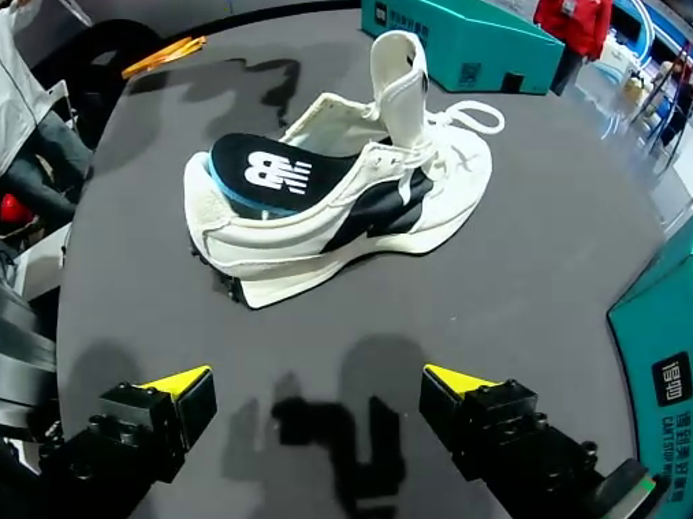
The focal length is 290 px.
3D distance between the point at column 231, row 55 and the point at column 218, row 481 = 740 mm
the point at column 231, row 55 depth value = 497 mm
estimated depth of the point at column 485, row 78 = 387 mm
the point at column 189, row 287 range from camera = 239 mm
